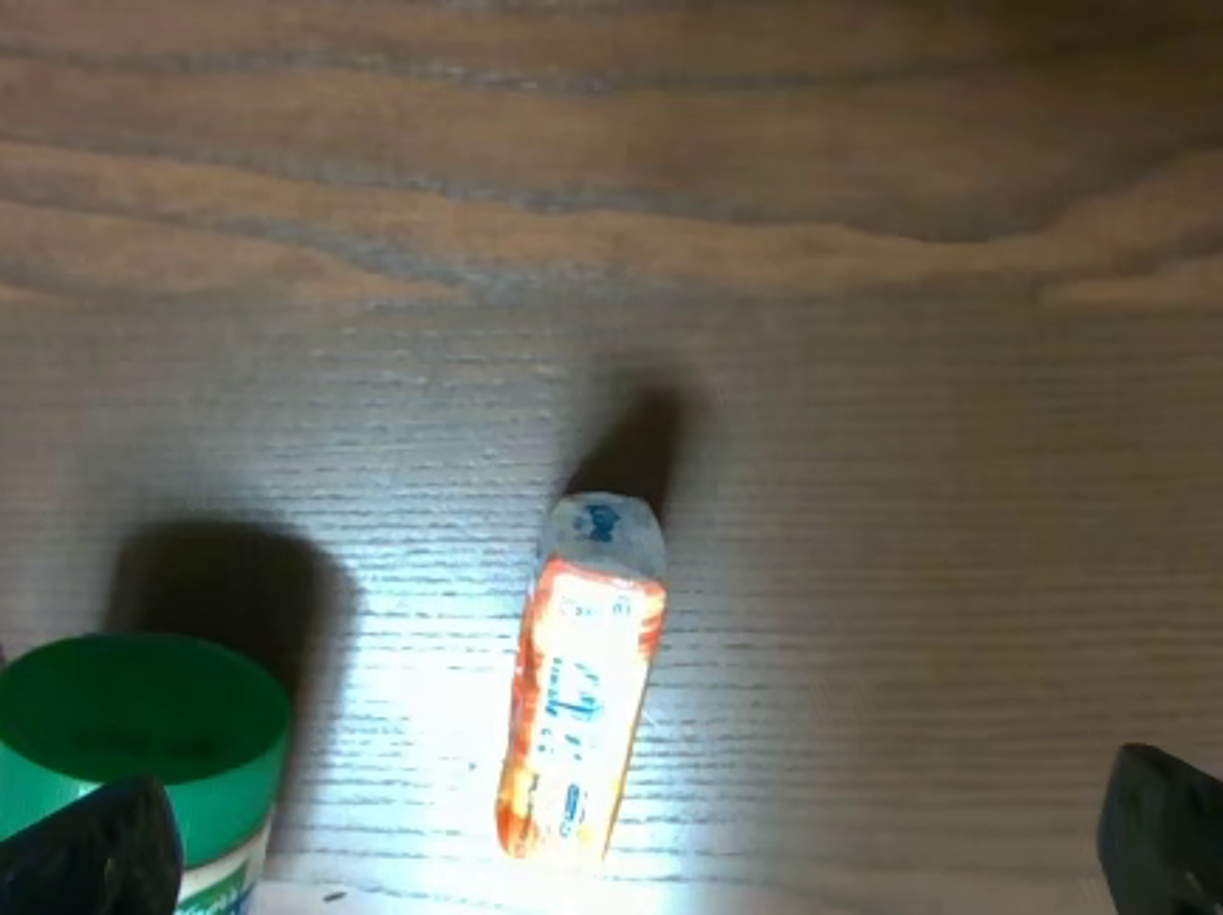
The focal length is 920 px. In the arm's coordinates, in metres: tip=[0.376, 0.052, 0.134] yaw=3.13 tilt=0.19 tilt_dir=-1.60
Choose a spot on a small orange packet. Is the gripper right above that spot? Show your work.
Small orange packet: pixel (591, 625)
Going straight down, the gripper lands at: (619, 564)
Gap right in the image ~ -0.006 m
Gap up in the image ~ -0.011 m
Image right, in the arm's axes = (cos(yaw), sin(yaw)) = (cos(3.13), sin(3.13)) = (-1.000, 0.012)
Image up, in the arm's axes = (-sin(yaw), cos(yaw)) = (-0.012, -1.000)
Move = gap right * image right + gap up * image up = -0.006 * (-1.000, 0.012) + (-0.011) * (-0.012, -1.000) = (0.006, 0.011) m
Target = tip + move = (0.376, 0.052) + (0.006, 0.011) = (0.382, 0.063) m
Length of the move = sqrt(0.006**2 + 0.011**2) = 0.013 m
Lined up (within 0.02 m)? 0.013 < 0.02, so yes
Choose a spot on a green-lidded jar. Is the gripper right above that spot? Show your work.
Green-lidded jar: pixel (108, 707)
Going straight down, the gripper lands at: (619, 564)
Gap right in the image ~ -0.117 m
Gap up in the image ~ -0.037 m
Image right, in the arm's axes = (cos(yaw), sin(yaw)) = (cos(3.13), sin(3.13)) = (-1.000, 0.012)
Image up, in the arm's axes = (-sin(yaw), cos(yaw)) = (-0.012, -1.000)
Move = gap right * image right + gap up * image up = -0.117 * (-1.000, 0.012) + (-0.037) * (-0.012, -1.000) = (0.117, 0.036) m
Target = tip + move = (0.376, 0.052) + (0.117, 0.036) = (0.493, 0.088) m
Length of the move = sqrt(0.117**2 + 0.036**2) = 0.122 m
Lined up (within 0.02 m)? 0.122 >= 0.02, so no
